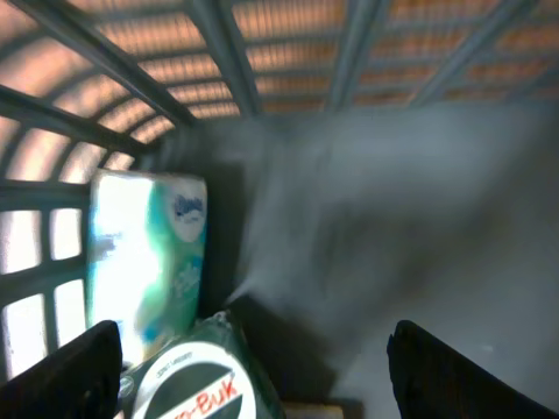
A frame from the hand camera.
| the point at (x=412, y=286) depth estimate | 19cm |
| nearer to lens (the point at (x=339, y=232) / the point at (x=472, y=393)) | The point at (x=472, y=393) |
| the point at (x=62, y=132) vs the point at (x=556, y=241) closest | The point at (x=62, y=132) |
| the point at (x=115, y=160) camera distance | 16cm |
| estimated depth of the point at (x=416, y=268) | 19cm |
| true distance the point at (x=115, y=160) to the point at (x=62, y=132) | 4cm |
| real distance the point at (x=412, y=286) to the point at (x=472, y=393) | 14cm |
